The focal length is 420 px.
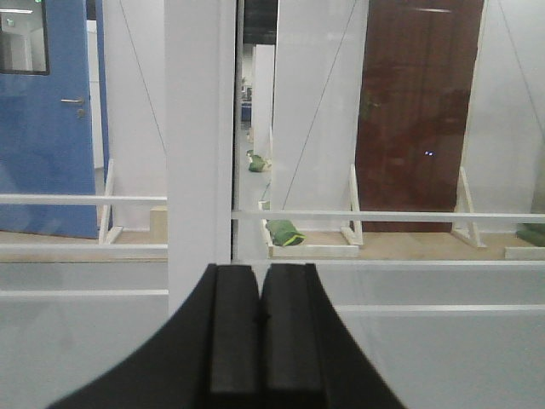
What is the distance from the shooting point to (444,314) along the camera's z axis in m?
0.586

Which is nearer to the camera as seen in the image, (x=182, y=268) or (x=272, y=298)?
(x=272, y=298)

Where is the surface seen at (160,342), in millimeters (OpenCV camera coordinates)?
(-19, 29, 79)

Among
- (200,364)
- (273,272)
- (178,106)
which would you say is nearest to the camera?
(200,364)

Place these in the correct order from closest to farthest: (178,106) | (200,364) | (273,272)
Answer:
(200,364), (273,272), (178,106)

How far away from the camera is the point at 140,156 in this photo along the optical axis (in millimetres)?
553

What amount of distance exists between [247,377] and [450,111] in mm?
516

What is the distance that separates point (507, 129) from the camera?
528 mm

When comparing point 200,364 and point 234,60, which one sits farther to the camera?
point 234,60

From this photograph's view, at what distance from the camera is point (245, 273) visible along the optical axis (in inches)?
4.18

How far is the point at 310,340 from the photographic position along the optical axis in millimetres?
82

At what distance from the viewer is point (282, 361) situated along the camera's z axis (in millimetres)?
77

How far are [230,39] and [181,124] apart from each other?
0.419 ft

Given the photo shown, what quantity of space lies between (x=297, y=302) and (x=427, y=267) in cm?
54.4

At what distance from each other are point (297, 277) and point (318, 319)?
1.5 centimetres

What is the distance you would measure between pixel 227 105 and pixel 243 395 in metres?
0.410

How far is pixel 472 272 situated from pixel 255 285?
0.566 meters

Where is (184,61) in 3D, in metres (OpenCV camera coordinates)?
(-0.086, -0.134, 0.463)

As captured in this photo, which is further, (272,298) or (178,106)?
(178,106)

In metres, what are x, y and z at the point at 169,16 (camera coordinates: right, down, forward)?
(-0.110, -0.198, 0.500)

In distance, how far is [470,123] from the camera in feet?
1.717

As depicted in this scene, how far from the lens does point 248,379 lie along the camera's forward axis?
0.244ft

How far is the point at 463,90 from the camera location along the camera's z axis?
1.692 ft
